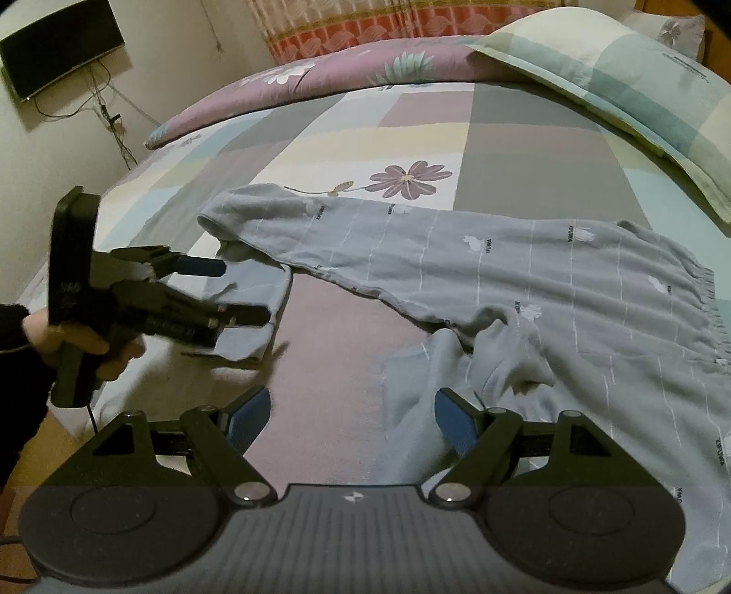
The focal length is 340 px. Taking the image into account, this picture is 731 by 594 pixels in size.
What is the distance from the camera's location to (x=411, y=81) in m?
0.735

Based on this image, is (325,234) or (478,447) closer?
(478,447)

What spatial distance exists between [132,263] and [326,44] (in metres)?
2.596

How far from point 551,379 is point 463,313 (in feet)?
0.269

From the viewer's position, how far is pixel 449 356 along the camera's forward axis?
0.200 m

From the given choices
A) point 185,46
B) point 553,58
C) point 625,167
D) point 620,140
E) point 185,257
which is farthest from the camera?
point 185,46

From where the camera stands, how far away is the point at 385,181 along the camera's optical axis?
432mm

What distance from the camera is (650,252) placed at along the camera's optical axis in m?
0.251

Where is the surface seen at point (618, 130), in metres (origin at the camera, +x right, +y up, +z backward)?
(0.458, 0.322, -0.406)

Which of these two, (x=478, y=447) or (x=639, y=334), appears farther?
(x=639, y=334)

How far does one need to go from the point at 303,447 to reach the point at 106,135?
81.05 inches

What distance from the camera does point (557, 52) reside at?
0.431m

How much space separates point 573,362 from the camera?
198 millimetres

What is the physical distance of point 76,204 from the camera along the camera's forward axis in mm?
150

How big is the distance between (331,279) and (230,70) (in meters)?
2.760

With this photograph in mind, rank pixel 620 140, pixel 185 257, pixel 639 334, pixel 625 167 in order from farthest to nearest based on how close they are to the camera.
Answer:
pixel 620 140 → pixel 625 167 → pixel 185 257 → pixel 639 334

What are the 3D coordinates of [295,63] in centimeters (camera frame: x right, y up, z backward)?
(-23.5, 91.4, -98.7)

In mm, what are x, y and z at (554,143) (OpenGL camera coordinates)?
(299, 260, -413)

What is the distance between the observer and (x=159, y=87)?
1544 mm

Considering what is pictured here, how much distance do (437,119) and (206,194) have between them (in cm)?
45.0

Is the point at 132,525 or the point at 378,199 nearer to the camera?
the point at 132,525

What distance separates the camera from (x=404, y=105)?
62.5 cm

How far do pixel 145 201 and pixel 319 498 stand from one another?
0.851 meters
